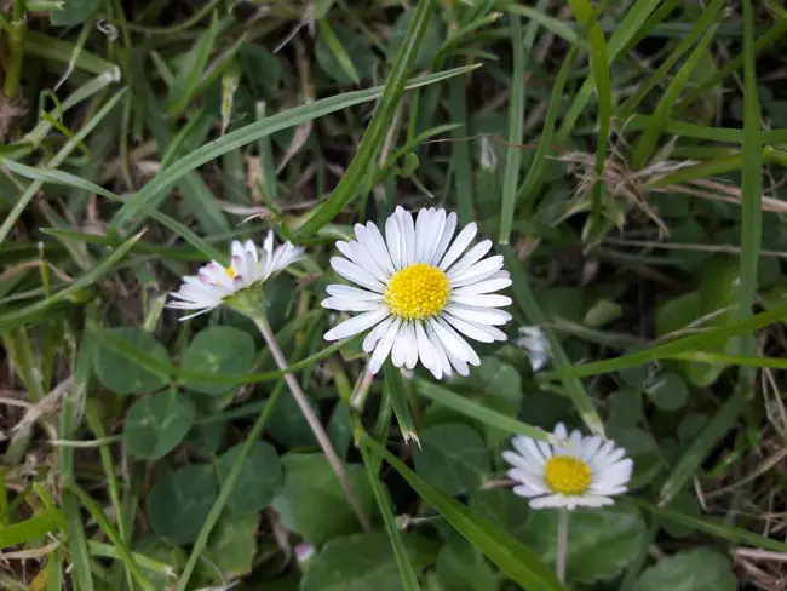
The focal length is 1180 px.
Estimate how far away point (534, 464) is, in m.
0.154
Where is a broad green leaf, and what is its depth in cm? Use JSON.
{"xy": [590, 540], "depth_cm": 15.7}
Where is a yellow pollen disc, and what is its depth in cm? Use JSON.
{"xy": [418, 292], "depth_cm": 14.3}
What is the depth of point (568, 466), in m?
0.153
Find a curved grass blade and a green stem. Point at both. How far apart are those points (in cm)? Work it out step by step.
Curved grass blade: pixel (257, 135), depth: about 14.8 cm
Green stem: pixel (312, 419), depth: about 15.1 cm
Difference in the image plane: about 3.7 cm
Depth difference = 15.1 - 14.8 = 0.3 cm
Straight-line distance = sqrt(difference in the image plane^2 + depth difference^2) = sqrt(3.7^2 + 0.3^2) = 3.7 cm
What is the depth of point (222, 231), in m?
0.166
